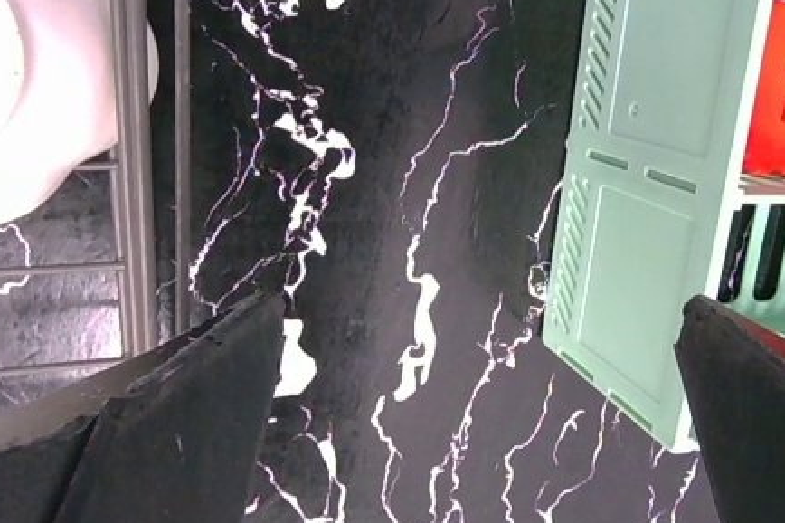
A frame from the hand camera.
- Suppose the planner mirrors the frame horizontally. Which side, right or left, holds the white bowl at <4, 60>?
- right
- To centre the white bowl at <4, 60> in a zoomed-in view, which direction should the image itself be dragged, left or right?
- right
